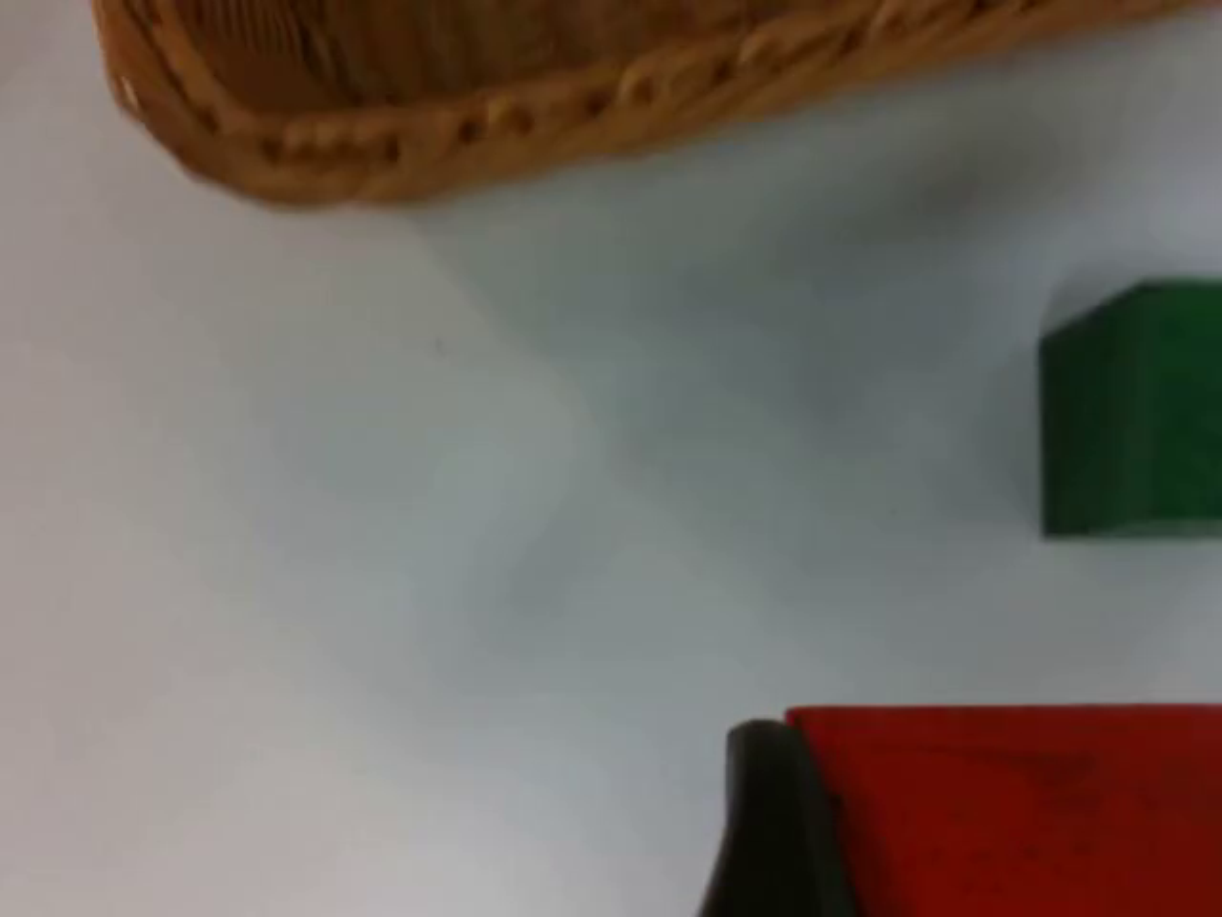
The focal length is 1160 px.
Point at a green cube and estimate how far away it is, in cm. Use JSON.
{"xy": [1131, 373], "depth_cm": 23.9}
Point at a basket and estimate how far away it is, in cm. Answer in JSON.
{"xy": [287, 100], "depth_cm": 23.4}
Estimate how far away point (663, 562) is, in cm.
27.3
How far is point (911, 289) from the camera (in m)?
0.285
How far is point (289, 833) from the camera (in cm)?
26.1
